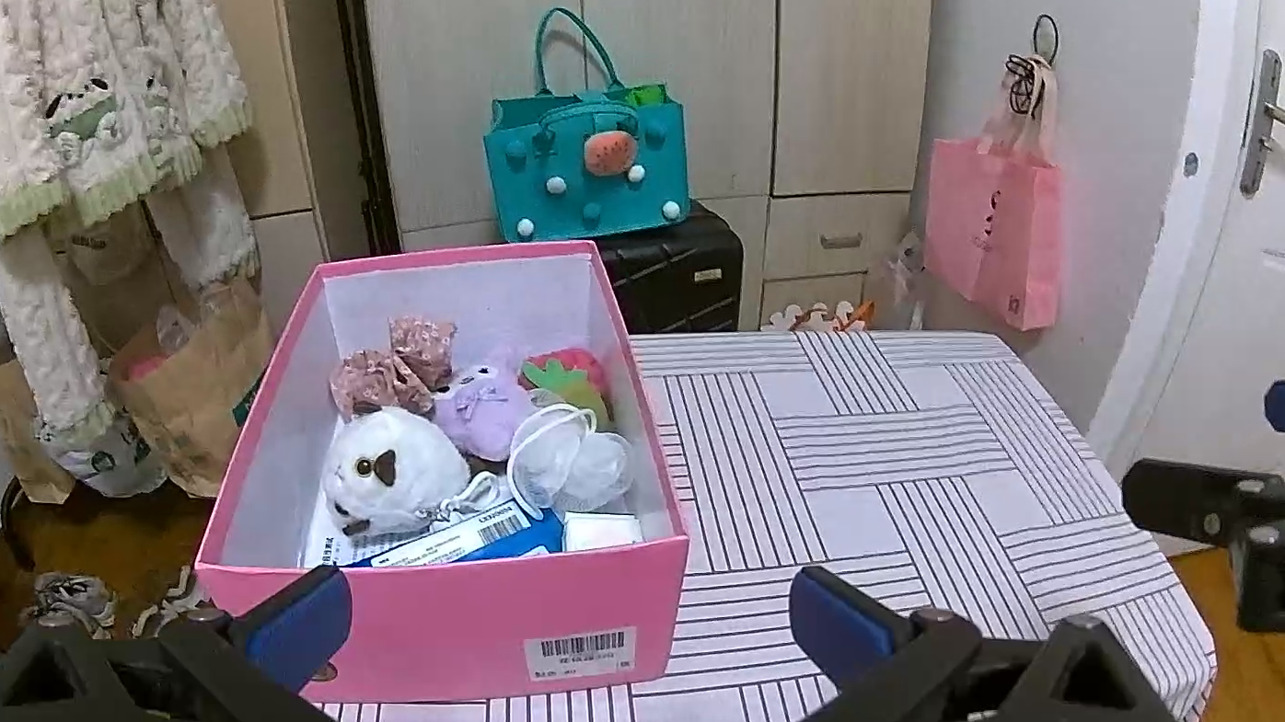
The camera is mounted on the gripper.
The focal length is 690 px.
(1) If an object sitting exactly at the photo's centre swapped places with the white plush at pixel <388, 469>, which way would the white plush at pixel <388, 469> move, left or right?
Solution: right
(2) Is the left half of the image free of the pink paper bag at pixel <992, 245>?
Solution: yes
